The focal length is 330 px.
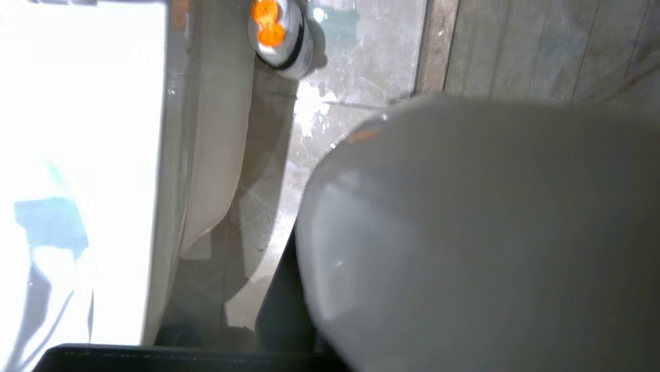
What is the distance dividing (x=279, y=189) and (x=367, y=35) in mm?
342

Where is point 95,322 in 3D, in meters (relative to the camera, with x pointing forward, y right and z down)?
(0.295, -0.209, 0.120)

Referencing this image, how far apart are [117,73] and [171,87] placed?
0.036 metres

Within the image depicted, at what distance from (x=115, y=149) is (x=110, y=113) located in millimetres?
27

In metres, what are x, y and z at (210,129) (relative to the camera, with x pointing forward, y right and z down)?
(0.528, -0.189, -0.091)

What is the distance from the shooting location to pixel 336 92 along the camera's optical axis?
25.45 inches

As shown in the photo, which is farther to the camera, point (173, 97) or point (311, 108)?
point (311, 108)

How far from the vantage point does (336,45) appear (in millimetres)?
630

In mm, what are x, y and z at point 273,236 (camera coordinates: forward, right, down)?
(705, -121, 105)

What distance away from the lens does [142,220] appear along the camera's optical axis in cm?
27.1

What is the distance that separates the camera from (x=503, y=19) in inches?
22.63

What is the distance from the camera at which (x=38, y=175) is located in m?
0.443

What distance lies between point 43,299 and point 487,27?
783 mm

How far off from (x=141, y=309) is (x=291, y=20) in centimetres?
35.4

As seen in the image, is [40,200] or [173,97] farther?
[40,200]

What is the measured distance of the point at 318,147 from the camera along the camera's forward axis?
0.667m

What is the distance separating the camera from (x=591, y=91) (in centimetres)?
59.9

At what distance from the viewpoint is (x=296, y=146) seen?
668 mm

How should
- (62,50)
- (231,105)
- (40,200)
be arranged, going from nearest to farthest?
(62,50)
(40,200)
(231,105)

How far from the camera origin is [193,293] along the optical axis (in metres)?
0.740

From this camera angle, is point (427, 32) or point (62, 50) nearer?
point (62, 50)

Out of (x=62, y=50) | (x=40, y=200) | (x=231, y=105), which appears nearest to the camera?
(x=62, y=50)

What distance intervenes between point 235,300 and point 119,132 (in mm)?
569
